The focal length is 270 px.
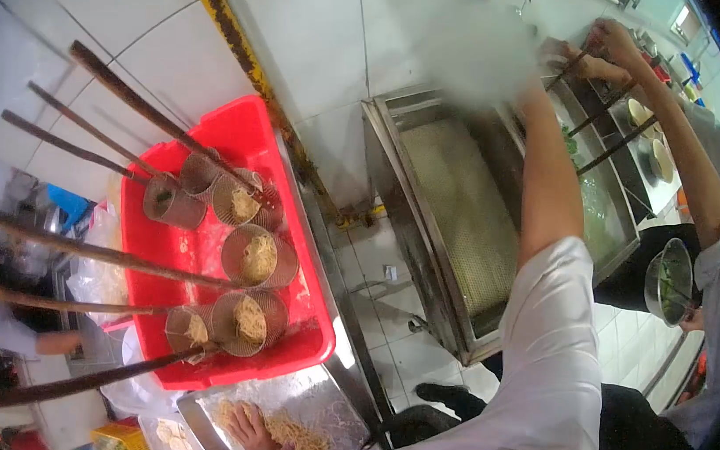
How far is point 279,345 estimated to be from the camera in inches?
17.68

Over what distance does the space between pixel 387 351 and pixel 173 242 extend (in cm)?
105.4

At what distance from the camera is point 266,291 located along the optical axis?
1.503ft

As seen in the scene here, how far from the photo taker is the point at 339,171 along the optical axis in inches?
37.09

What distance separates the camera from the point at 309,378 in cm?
43.7

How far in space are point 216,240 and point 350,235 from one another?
81.9cm

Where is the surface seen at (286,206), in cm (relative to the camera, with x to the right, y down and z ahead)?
(-9.7, -2.4, 35.0)

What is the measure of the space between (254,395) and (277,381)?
0.063 m

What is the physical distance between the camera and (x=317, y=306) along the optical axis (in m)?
0.319

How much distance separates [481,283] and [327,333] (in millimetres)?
426

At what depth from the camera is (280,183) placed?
0.361m

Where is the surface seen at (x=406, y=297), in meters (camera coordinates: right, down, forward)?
(0.229, 0.351, 1.273)

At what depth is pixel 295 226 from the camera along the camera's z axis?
34.7 cm

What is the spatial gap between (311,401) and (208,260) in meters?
0.347

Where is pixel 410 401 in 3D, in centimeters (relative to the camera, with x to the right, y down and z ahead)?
(26.0, 86.8, 111.8)

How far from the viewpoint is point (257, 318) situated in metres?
0.416

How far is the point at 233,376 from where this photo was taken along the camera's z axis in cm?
31.3
